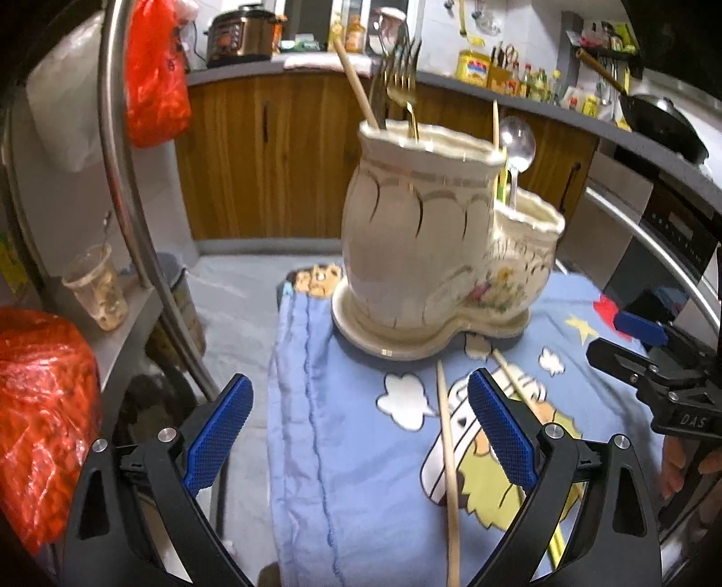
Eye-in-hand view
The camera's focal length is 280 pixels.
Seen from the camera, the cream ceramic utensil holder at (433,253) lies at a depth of 135 millimetres.
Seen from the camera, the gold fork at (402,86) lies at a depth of 150 millimetres.
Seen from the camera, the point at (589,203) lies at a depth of 475 millimetres.
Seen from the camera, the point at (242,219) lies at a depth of 998 millimetres.
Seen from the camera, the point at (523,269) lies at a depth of 166 millimetres.
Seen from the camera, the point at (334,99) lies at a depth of 728 millimetres.
